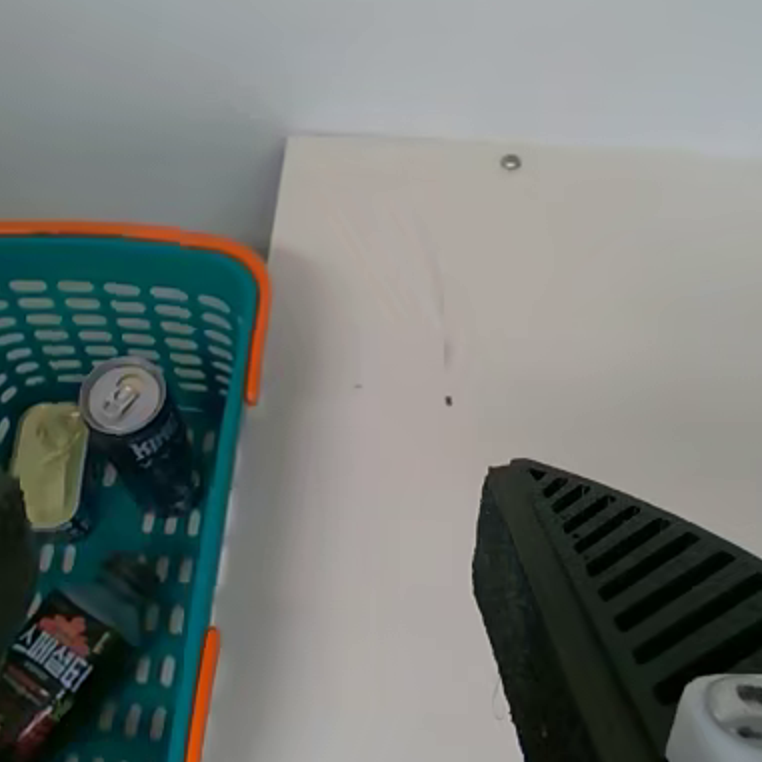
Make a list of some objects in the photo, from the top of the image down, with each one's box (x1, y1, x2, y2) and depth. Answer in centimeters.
- tin can: [80, 356, 200, 516], 48.4 cm
- tin can: [10, 402, 98, 540], 58.1 cm

